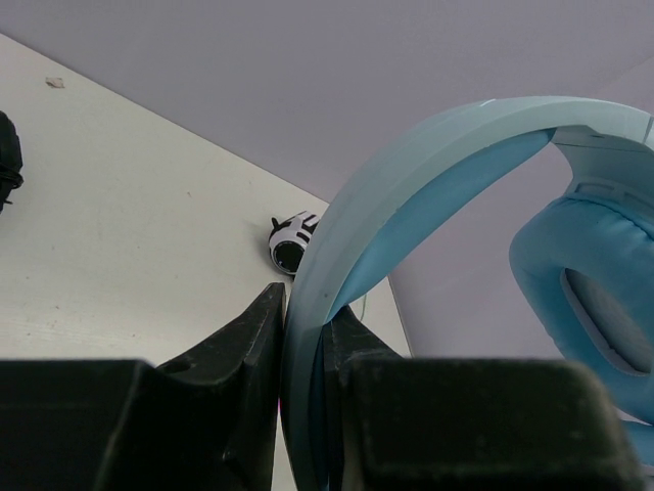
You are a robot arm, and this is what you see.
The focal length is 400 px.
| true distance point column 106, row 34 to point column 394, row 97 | 53.4 centimetres |
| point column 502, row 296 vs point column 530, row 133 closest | point column 530, row 133 |
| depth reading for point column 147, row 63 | 69.3 centimetres |
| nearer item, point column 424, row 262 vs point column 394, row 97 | point column 394, row 97 |
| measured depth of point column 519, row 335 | 87.4 centimetres |
